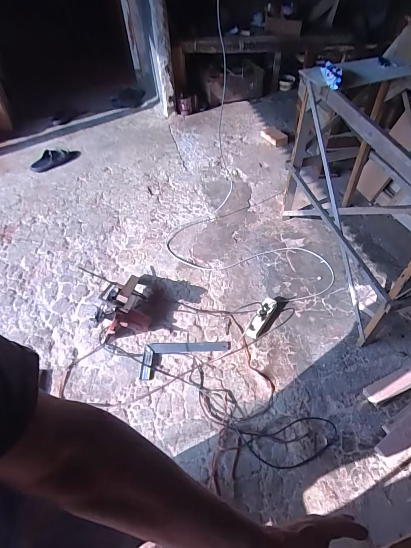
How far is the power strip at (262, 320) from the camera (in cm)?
146.4
